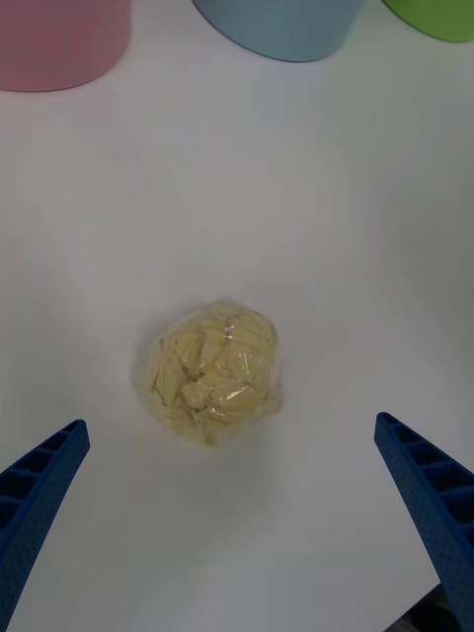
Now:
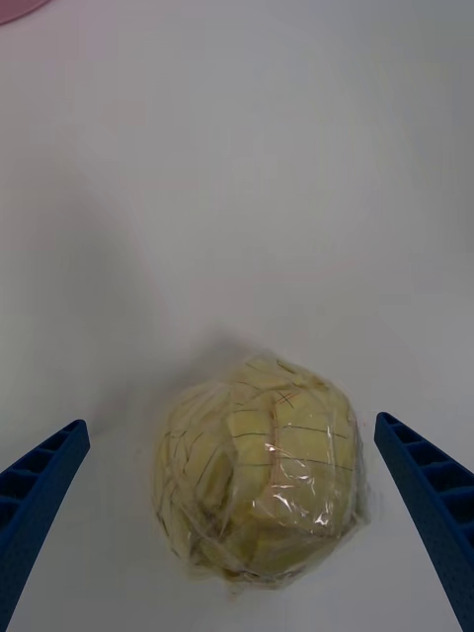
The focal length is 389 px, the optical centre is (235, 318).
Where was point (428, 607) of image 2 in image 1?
[326, 496]
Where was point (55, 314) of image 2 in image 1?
[84, 276]
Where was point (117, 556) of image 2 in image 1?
[113, 440]
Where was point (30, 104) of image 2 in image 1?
[78, 140]
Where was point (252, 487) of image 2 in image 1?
[214, 353]
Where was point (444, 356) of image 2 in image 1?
[347, 333]
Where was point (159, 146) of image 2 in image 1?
[164, 178]
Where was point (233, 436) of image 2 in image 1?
[205, 329]
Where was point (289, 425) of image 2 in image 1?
[237, 327]
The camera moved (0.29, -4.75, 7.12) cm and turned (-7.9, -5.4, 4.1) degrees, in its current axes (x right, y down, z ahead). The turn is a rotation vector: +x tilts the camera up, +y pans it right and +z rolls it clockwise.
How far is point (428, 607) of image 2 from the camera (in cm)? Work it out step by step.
In image 1: (326, 496)
Lens distortion: small
Without the rotation = (326, 496) rotated by (7.9, 5.4, -4.1) degrees = (370, 431)
Disparity in y = 431 - 607 = -176 px
Pixels from centre = 431 - 318 = 113 px
Depth = (focal length * move down - pixels from centre * move ahead) / disparity = (389 * (-4.75) - 113 * 7.12) / (-176) = (-1847.75 - 804.56) / (-176) = -2652.31 / (-176) = 15.1 cm
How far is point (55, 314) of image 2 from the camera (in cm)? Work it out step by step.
In image 1: (84, 276)
Lens distortion: small
Without the rotation = (84, 276) rotated by (7.9, 5.4, -4.1) degrees = (118, 232)
Disparity in y = 232 - 314 = -82 px
Pixels from centre = 232 - 318 = -86 px
Depth = (focal length * move down - pixels from centre * move ahead) / disparity = (389 * (-4.75) - (-86) * 7.12) / (-82) = (-1847.75 - (-612.32)) / (-82) = -1235.43 / (-82) = 15.1 cm
